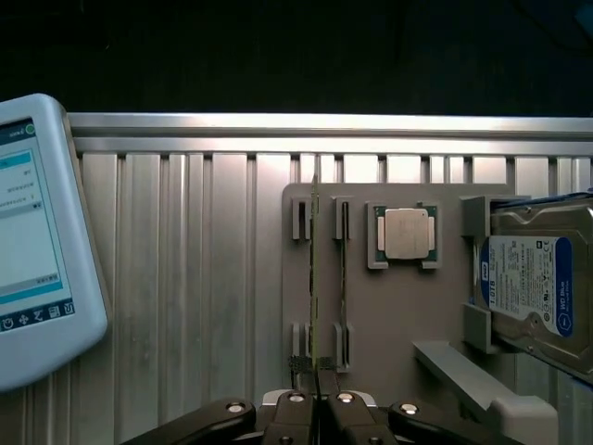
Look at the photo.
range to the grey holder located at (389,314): 321 mm
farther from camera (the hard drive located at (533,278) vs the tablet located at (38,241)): the tablet
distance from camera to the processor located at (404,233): 309 mm
